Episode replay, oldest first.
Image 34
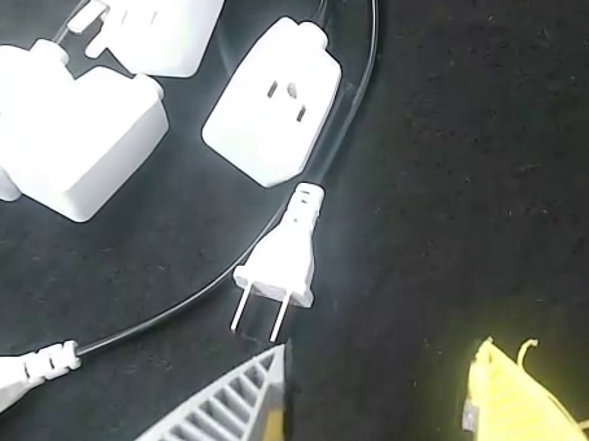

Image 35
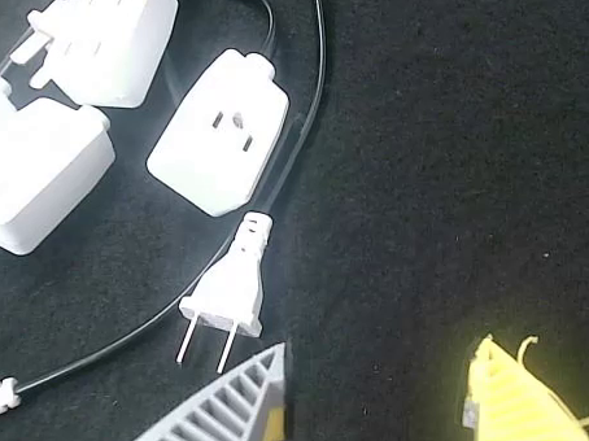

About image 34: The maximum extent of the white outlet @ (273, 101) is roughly 5.7 cm.
